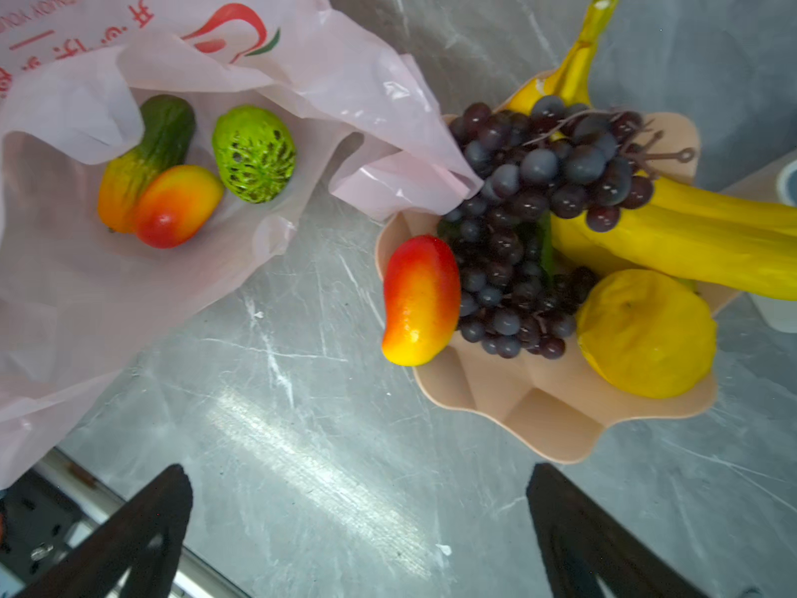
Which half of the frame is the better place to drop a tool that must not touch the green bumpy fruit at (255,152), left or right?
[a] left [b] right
[b]

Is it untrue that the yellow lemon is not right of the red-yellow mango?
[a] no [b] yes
[b]

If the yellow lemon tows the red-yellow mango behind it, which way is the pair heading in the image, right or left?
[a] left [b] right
[b]

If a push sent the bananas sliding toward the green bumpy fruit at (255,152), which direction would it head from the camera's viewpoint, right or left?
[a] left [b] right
[a]

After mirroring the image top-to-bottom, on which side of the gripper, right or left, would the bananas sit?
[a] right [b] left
[a]

